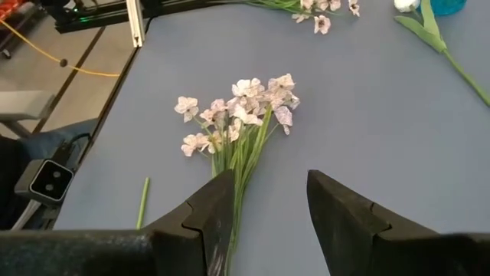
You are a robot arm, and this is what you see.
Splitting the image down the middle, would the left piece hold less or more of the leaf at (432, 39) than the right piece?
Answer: Less
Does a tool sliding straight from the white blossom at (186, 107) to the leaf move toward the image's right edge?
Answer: Yes
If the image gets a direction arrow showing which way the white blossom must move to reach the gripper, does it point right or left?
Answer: Right
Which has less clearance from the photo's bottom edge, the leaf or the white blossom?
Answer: The white blossom
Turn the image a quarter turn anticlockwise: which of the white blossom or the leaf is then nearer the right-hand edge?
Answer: The white blossom
